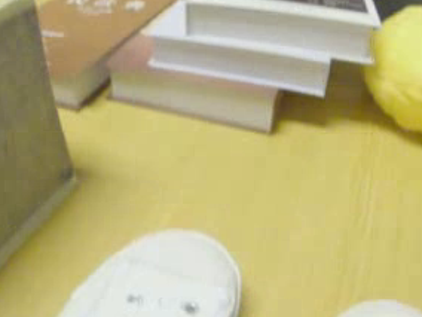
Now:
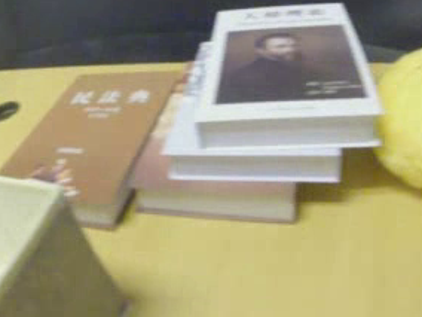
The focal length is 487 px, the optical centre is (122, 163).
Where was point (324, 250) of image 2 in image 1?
[299, 167]
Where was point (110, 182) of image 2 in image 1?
[85, 61]
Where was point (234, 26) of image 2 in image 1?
out of view
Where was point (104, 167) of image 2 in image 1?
[83, 50]
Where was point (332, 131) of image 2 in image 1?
[325, 37]
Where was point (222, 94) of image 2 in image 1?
out of view
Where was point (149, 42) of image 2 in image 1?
out of view
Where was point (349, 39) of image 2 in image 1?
out of view
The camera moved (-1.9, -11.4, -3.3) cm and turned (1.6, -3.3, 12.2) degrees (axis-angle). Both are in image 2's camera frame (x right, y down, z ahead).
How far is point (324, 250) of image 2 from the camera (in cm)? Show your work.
Match in image 1: (299, 167)
Lens distortion: too large to triangulate
Estimated depth: about 41.2 cm
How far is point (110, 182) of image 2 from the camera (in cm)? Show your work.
Match in image 1: (85, 61)
Lens distortion: too large to triangulate
Estimated depth: about 51.3 cm
